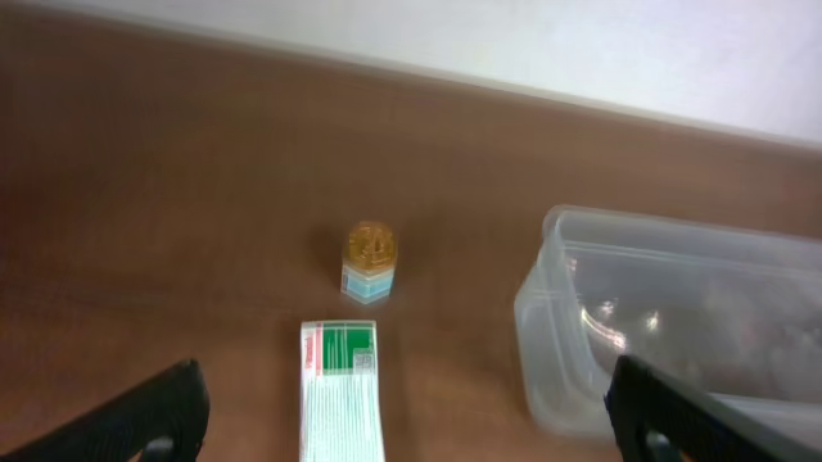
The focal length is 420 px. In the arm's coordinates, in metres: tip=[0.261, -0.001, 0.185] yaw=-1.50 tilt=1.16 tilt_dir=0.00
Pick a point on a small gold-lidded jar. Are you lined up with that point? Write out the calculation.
Small gold-lidded jar: pixel (369, 254)
Spot straight below the gripper: below the image
Error right in the image ≈ -0.007 m
Error up in the image ≈ 0.145 m
Image right, in the arm's axes = (cos(yaw), sin(yaw)) = (cos(-1.50), sin(-1.50)) = (0.071, -0.997)
Image up, in the arm's axes = (-sin(yaw), cos(yaw)) = (0.997, 0.071)
Move = error right × image right + error up × image up = -0.007 × (0.071, -0.997) + 0.145 × (0.997, 0.071) = (0.144, 0.017) m
Goal = tip + move = (0.261, -0.001) + (0.144, 0.017) = (0.405, 0.016) m
Distance to move = √(0.144² + 0.017²) = 0.145 m
Lined up (within 0.02 m)? 0.145 ≥ 0.02, so no
